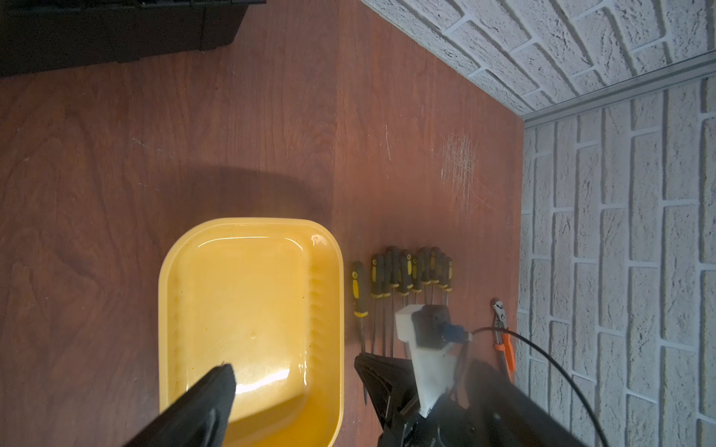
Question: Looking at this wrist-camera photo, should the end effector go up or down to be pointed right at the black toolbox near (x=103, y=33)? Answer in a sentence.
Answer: It has to go up to point at the black toolbox.

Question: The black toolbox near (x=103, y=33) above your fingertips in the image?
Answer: Yes.

